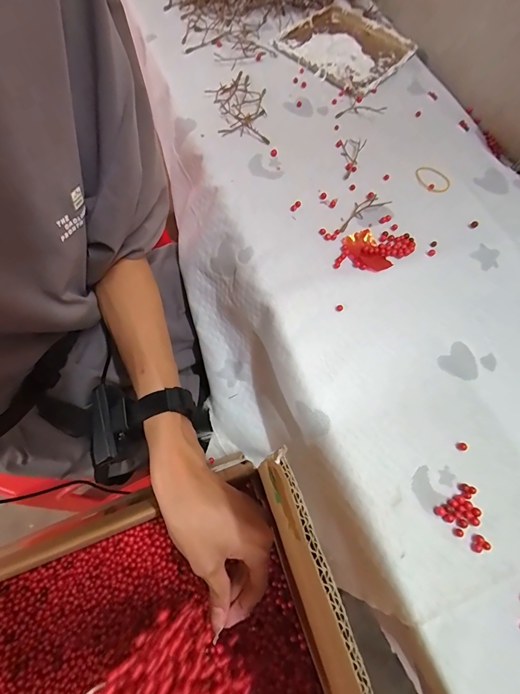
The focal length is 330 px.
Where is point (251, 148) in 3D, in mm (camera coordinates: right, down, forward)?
(-11, -278, 469)

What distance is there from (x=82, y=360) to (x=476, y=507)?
0.434 m

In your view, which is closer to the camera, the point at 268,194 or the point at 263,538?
the point at 263,538

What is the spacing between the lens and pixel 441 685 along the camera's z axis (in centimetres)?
27.2

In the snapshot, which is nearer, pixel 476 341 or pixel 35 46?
pixel 35 46

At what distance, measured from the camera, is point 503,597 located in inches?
11.68

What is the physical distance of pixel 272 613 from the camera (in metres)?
0.377

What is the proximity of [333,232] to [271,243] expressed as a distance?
0.268 feet

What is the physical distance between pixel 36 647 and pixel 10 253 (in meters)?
0.468

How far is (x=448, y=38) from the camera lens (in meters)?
0.571

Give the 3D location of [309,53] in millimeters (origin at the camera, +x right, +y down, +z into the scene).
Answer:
(85, -504, 574)

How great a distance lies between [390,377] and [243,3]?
2.396ft

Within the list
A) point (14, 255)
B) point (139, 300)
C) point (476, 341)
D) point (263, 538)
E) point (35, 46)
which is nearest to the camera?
point (35, 46)

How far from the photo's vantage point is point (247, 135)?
0.473 m

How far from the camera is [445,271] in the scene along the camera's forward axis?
41.1 cm

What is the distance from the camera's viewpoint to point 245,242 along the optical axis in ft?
1.313

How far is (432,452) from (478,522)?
0.069m

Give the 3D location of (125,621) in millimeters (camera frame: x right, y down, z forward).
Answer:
(-160, 327, 399)

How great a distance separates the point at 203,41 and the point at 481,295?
58.8 cm

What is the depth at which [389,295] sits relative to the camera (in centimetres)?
38.7

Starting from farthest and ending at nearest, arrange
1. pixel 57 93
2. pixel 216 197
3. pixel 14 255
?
pixel 216 197
pixel 14 255
pixel 57 93

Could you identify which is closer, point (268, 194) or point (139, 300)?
point (139, 300)

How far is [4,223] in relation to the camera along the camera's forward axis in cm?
20.6
